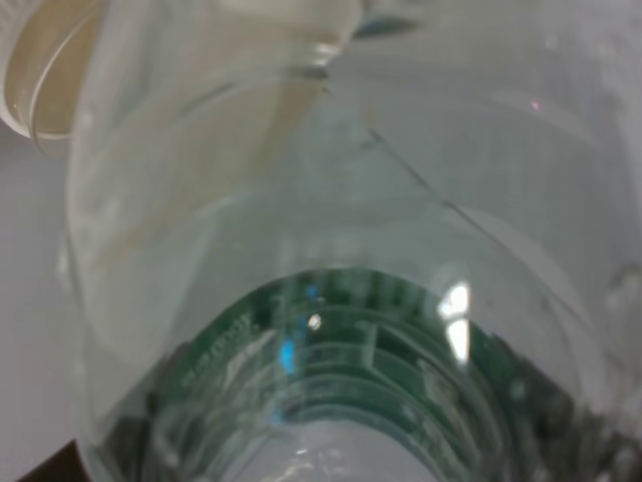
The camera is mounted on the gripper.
At what distance from the camera does the spot at pixel (28, 315) appear? Answer: ~37 cm
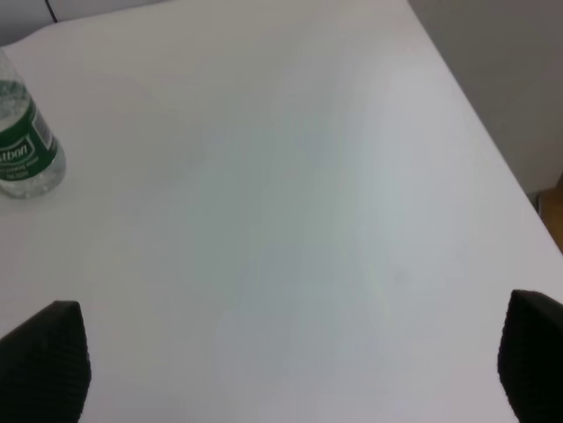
At what distance from the camera does the spot at pixel (116, 394) appear? Answer: ~36 cm
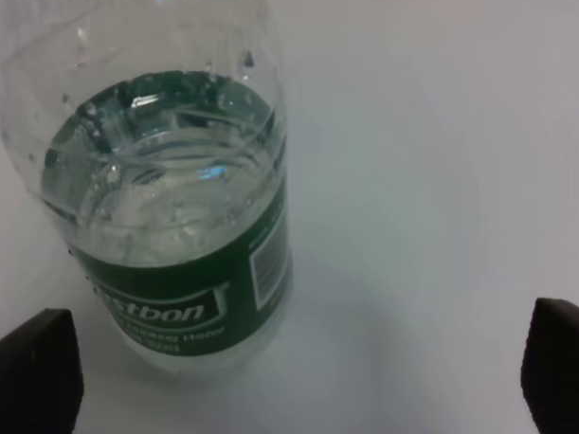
At what distance from the camera does the spot at pixel (195, 287) appear? Answer: ~13 cm
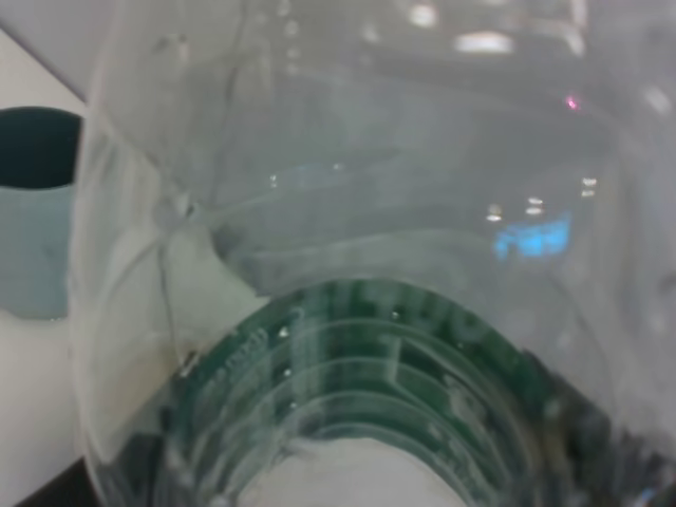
At what distance from the camera does the spot at pixel (80, 30) appear? Answer: ~59 cm
